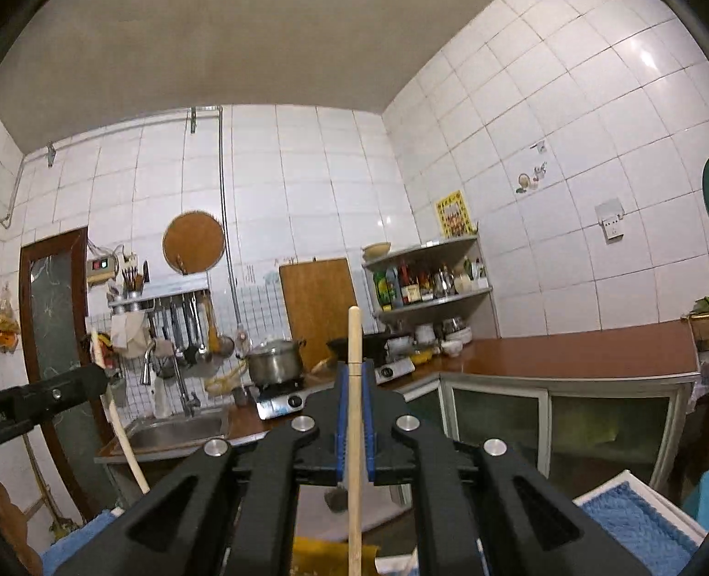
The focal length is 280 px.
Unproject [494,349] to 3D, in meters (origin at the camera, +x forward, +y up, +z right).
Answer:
(1.355, -0.322, 0.745)

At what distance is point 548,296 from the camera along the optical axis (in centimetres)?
123.1

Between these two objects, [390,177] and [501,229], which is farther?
[390,177]

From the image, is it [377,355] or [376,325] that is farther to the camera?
[376,325]

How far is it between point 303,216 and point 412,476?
5.765 feet

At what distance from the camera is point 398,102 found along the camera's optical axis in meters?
1.98

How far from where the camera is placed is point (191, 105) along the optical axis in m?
1.44

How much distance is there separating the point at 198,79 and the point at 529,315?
8.142ft

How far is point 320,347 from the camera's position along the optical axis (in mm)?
1581

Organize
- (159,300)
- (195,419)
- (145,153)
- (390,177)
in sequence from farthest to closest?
(390,177), (145,153), (159,300), (195,419)

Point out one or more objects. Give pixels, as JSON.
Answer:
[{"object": "yellow box", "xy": [306, 558]}]

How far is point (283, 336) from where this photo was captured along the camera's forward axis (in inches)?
60.32

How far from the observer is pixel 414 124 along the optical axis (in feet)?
6.20

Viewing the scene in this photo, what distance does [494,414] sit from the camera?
0.98m

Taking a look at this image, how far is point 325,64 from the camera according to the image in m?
1.48

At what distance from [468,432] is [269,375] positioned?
945 millimetres

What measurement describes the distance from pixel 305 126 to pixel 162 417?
6.923 feet

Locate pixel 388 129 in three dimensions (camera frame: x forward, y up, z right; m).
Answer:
(2.172, 1.371, 0.299)
